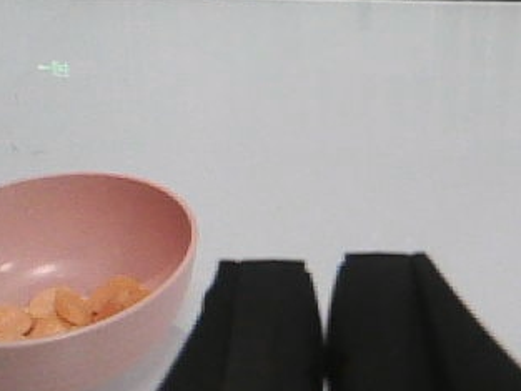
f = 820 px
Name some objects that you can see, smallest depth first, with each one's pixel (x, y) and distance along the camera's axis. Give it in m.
1. orange food piece: [49, 326], 0.380 m
2. orange food piece: [70, 306], 0.391 m

